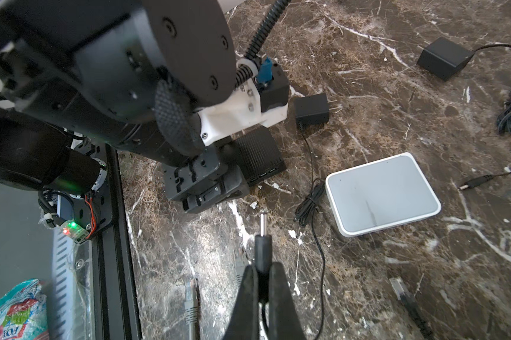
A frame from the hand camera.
What distance separates the white flat box at [382, 195] from the black barrel plug at [262, 243]? Roughly is fine. 0.19 m
Which one is more distant from the lens: the loose barrel plug at [474, 182] or the black barrel plug at [262, 243]? The loose barrel plug
How long does the white flat box at [382, 195] measure from end to end? Roughly is fine. 0.11 m
